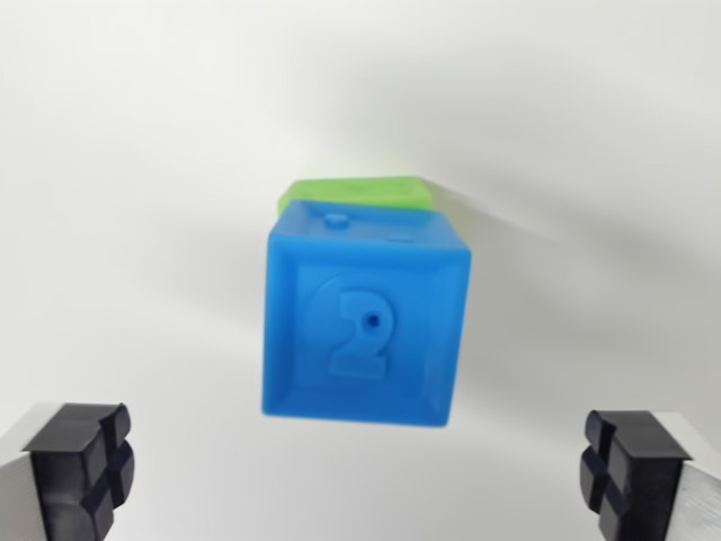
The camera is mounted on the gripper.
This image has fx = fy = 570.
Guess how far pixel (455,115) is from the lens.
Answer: about 23.6 cm
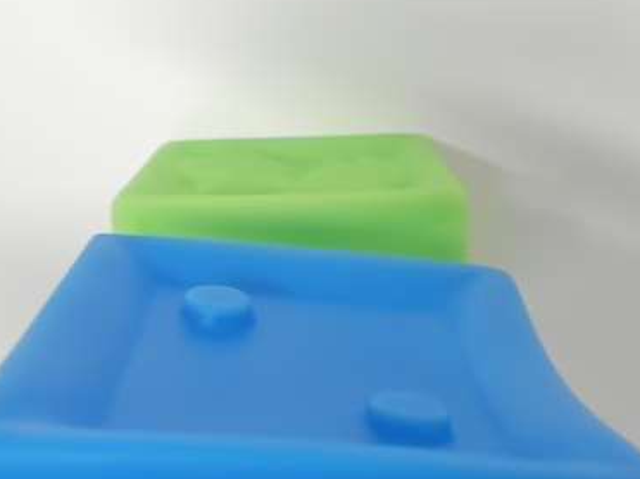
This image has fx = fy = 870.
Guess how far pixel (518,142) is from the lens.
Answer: about 17.9 cm
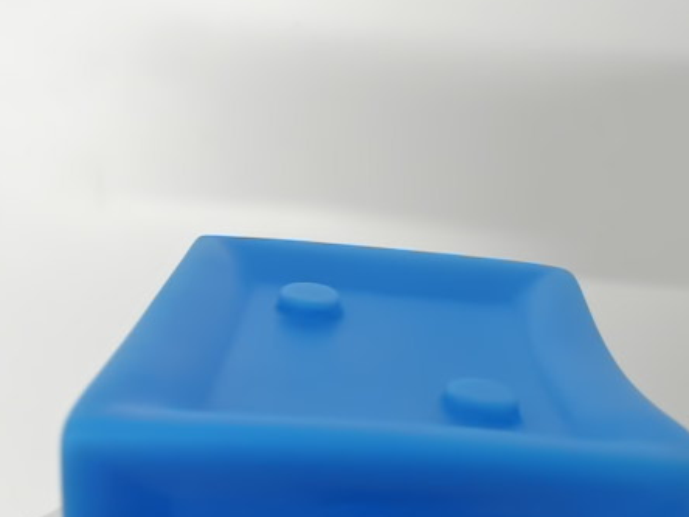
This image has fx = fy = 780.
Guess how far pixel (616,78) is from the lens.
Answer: about 21.3 cm
